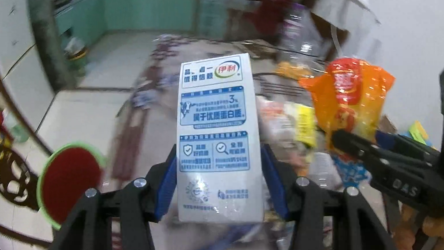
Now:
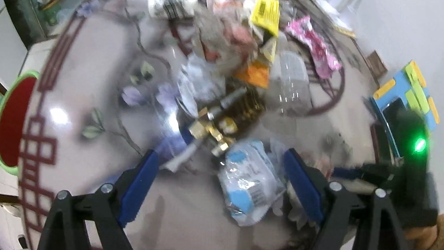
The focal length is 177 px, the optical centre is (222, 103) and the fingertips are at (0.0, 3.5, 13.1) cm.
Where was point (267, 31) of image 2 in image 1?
[308, 144]
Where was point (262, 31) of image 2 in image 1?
[305, 145]
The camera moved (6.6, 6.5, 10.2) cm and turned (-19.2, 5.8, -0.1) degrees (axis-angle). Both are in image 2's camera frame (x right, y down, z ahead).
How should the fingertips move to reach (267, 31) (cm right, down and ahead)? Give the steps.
Same point in image 1: (308, 144)
Lens distortion: too large to triangulate
Depth by eye: about 20.7 cm
Right of the camera: about 5.7 cm
Down from the camera: about -9.0 cm
From the fingertips = (right, down, depth) - fingertips = (5.7, -9.0, 20.7) - (0.0, 3.5, 13.1) = (5.7, -12.5, 7.6) cm
Between the fingers? no
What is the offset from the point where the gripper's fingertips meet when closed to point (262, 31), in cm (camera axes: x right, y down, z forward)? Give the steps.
Same point in image 1: (305, 145)
Lens distortion: too large to triangulate
Depth by eye: about 20.6 cm
Right of the camera: about 5.1 cm
Down from the camera: about -8.9 cm
From the fingertips = (right, down, depth) - fingertips = (5.1, -8.9, 20.6) - (0.0, 3.5, 13.1) = (5.1, -12.4, 7.5) cm
Between the fingers? no
